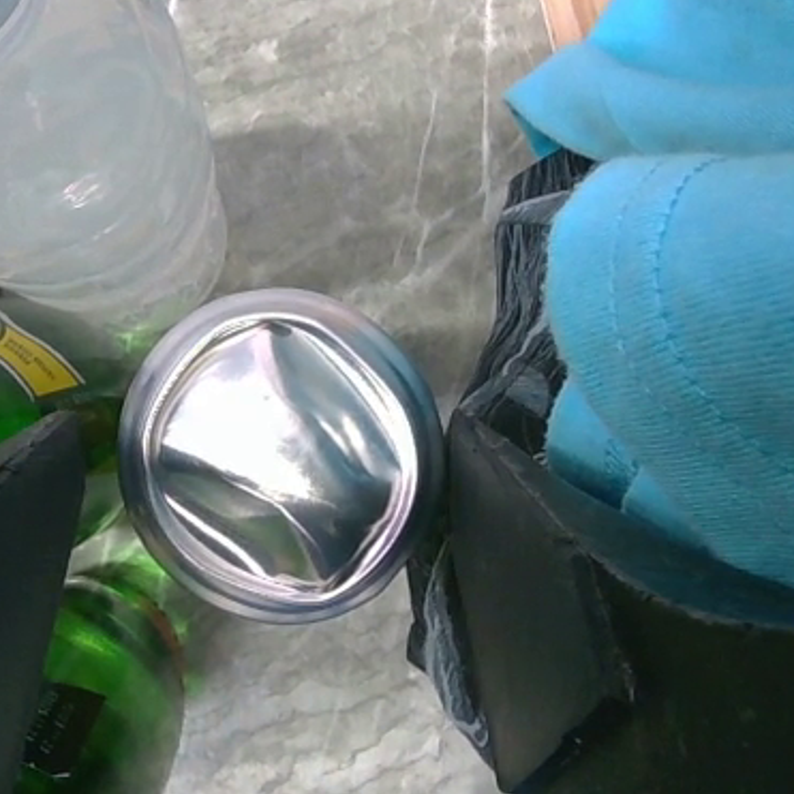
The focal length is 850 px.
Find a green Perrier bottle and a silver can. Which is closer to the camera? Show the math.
Green Perrier bottle: pixel (110, 715), depth ≈ 19.0 cm
Silver can: pixel (281, 437), depth ≈ 13.9 cm
Compare the depths: 13.9 < 19.0
Closer to the camera: silver can
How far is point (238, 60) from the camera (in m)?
0.296
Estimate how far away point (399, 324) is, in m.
0.289
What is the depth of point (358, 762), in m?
0.275
